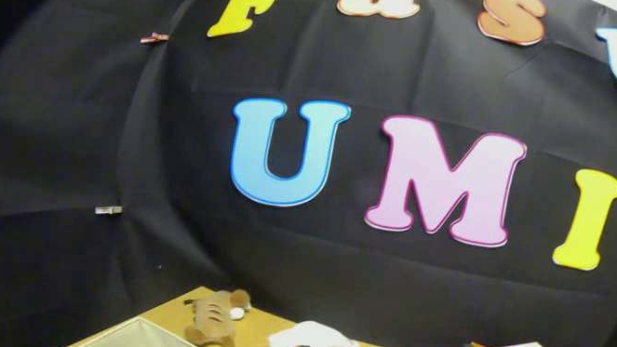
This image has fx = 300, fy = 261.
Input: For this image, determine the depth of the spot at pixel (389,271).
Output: 0.702 metres
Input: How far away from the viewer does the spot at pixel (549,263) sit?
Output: 0.551 metres
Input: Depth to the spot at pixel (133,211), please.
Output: 0.990 metres
